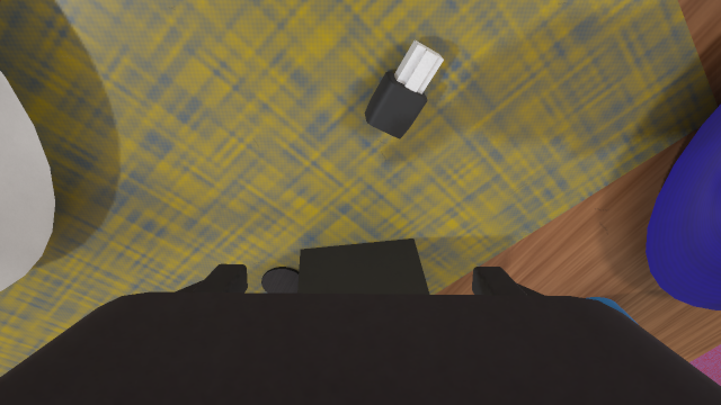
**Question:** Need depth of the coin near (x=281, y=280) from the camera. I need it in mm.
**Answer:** 218 mm

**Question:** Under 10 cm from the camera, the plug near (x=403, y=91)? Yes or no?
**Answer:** No

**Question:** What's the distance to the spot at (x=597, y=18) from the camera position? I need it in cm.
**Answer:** 14.9 cm

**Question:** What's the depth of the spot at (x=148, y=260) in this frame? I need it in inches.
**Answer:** 8.0 in

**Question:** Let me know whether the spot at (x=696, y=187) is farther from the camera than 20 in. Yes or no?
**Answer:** No

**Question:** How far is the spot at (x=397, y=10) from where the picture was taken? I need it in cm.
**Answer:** 14.1 cm

